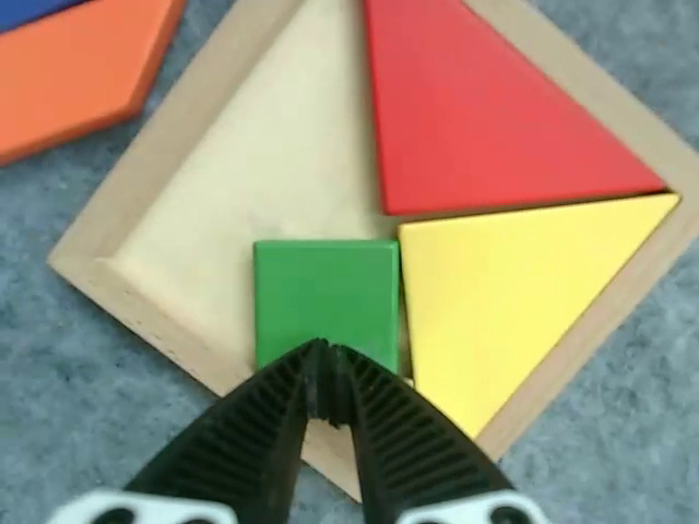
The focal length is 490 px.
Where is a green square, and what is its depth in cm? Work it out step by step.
Location: (326, 294)
Endpoints: (255, 306), (399, 306)
Apparent size = 399 - 255 = 144 px
Real size ≈ 3.5 cm
Depth = focal length · real size / apparent size = 490 · 3.5 / 144 = 11.9 cm
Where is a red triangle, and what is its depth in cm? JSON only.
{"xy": [480, 110], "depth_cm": 11.5}
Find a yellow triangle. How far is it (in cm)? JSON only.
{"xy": [512, 294], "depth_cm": 12.0}
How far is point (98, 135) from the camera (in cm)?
12.3
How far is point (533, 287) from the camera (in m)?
0.12
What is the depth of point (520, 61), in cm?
11.4
